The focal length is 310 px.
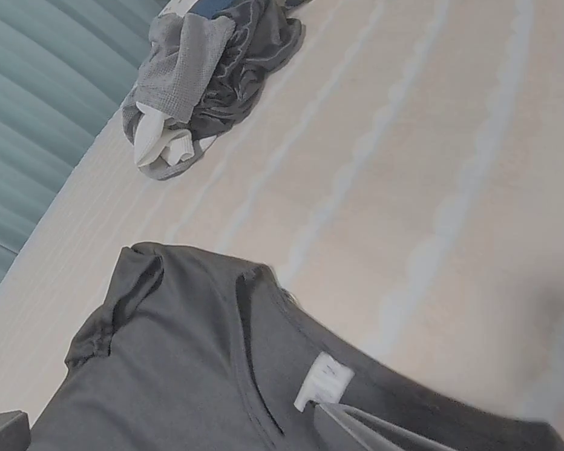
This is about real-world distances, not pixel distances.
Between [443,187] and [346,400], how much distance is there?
0.124m

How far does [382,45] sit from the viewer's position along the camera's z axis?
0.283 meters

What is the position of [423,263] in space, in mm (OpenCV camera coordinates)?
(74, 18, 165)

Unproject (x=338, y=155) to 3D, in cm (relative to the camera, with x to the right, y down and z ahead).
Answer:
(4.3, -5.2, 24.3)

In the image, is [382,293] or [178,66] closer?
[382,293]

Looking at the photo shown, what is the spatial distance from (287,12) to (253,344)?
50.4cm

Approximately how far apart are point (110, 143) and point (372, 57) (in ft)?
2.585

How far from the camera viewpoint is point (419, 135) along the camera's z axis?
0.690 ft

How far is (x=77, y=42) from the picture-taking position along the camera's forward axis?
1.173m

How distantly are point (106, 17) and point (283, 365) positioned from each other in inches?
67.97

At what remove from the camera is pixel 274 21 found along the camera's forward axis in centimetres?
36.7

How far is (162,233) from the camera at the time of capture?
12.97 inches

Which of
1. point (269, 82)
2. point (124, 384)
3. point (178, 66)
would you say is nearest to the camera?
point (124, 384)

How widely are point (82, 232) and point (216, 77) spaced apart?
416mm

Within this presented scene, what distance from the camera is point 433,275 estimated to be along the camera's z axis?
15.9 centimetres

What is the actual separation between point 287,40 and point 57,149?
1415mm

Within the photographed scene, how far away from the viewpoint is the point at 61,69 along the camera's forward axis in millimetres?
1163

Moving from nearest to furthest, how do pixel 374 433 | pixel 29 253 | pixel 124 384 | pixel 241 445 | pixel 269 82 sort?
1. pixel 374 433
2. pixel 241 445
3. pixel 124 384
4. pixel 269 82
5. pixel 29 253

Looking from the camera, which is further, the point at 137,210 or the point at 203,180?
the point at 137,210

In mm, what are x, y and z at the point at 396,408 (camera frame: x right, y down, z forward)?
(55, 77, 129)

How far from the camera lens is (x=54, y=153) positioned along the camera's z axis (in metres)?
1.259

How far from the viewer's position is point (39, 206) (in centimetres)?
127.9

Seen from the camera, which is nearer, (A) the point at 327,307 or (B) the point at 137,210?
(A) the point at 327,307
